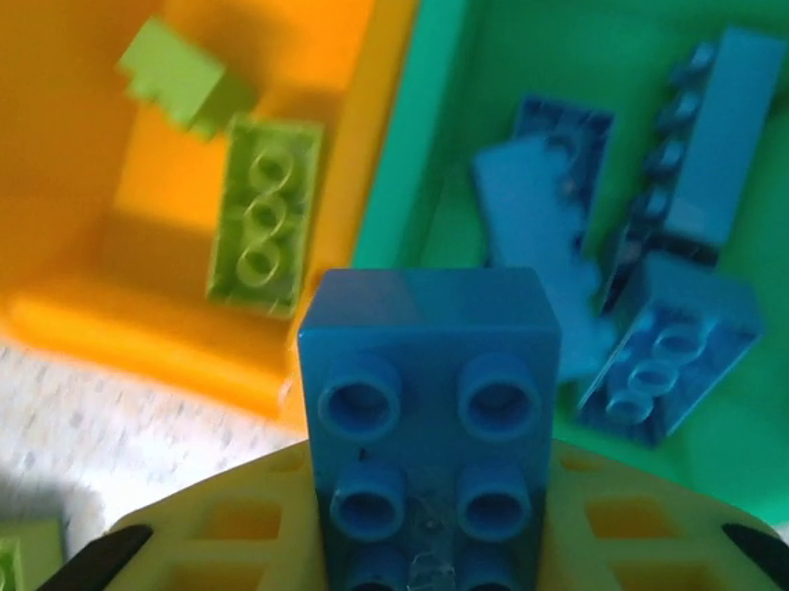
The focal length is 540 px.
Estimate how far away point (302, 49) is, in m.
0.199
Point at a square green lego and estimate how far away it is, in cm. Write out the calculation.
Position in the image: (273, 161)
Edge pixels: (251, 306), (278, 122)
Span in the image = √((278 - 251)² + (306 - 122)²) = 186 px
Real span ≈ 6.3 cm
Distance from the camera = focal length · real span / span in the image = 540 · 6.3 / 186 = 18.3 cm
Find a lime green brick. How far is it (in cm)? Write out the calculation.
Position in the image: (175, 75)
Edge pixels: (167, 111), (206, 54)
Span in the image = √((206 - 167)² + (111 - 54)²) = 69 px
Real span ≈ 2.3 cm
Distance from the camera = focal length · real span / span in the image = 540 · 2.3 / 69 = 18.0 cm
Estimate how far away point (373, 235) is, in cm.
12.4
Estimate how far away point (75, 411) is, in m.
0.214
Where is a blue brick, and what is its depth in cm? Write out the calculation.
Position in the image: (430, 365)
Edge pixels: (310, 429), (550, 429)
Span in the image = 550 - 310 = 240 px
Real span ≈ 3.0 cm
Distance from the camera = focal length · real span / span in the image = 540 · 3.0 / 240 = 6.8 cm
